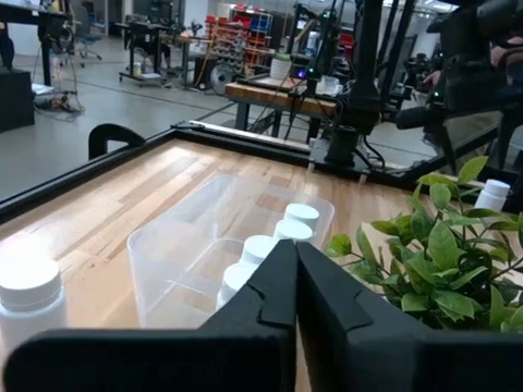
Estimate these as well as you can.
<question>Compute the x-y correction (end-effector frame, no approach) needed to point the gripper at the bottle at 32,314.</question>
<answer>16.2 cm left, 9.2 cm down.</answer>
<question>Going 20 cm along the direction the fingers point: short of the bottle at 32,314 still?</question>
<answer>No.</answer>
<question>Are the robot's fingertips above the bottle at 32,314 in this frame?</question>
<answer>Yes.</answer>
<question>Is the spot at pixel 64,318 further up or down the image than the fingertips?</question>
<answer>Down.</answer>
